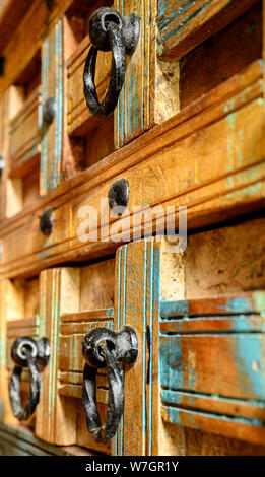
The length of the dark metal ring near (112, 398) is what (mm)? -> 61 millimetres
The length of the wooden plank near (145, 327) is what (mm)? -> 141 millimetres
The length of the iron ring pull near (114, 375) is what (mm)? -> 74 millimetres
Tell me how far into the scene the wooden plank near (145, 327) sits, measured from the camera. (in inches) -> 21.7 inches
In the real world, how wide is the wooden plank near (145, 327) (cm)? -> 2.9 centimetres
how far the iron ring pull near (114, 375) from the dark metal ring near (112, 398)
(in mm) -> 15 millimetres
